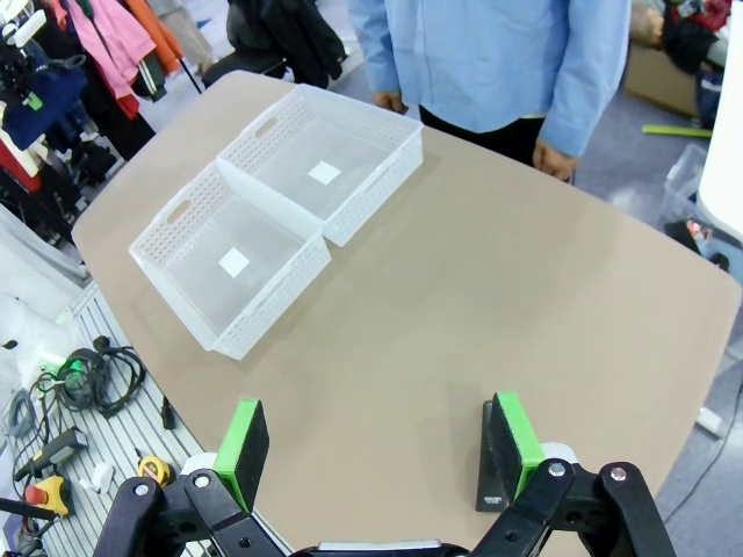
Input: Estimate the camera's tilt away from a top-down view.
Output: 33°
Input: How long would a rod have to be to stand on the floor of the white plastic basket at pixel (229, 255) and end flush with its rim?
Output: 7.3 cm
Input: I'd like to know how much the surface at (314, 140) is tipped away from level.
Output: 1°
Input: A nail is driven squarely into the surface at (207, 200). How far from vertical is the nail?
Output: 81°
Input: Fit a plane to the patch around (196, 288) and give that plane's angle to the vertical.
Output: 88°
